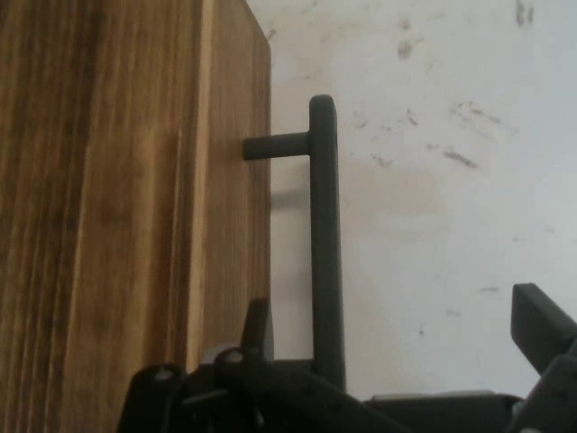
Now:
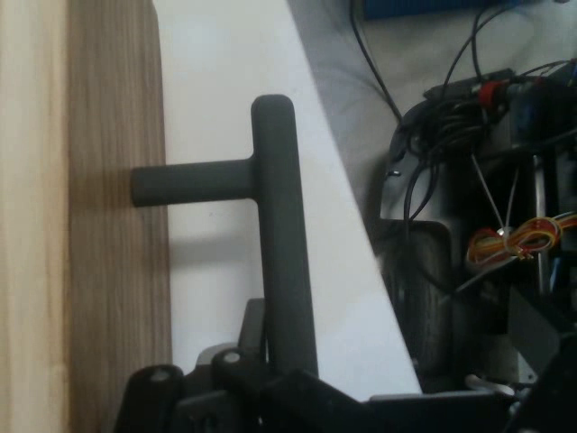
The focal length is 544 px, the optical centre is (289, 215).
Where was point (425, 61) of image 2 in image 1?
out of view
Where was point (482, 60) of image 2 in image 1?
out of view
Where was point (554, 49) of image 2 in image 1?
out of view
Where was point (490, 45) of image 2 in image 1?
out of view
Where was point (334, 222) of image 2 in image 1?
out of view
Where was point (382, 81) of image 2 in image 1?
out of view
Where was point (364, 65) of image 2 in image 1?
out of view
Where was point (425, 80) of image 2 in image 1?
out of view
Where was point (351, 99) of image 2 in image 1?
out of view
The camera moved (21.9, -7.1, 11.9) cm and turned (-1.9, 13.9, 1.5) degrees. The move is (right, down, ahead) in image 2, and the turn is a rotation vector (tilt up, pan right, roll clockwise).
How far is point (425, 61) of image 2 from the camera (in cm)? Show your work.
In image 1: out of view, so can't triangulate
Depth ≈ 83.7 cm
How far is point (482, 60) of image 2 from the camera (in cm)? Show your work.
In image 1: out of view, so can't triangulate
Depth ≈ 84.1 cm
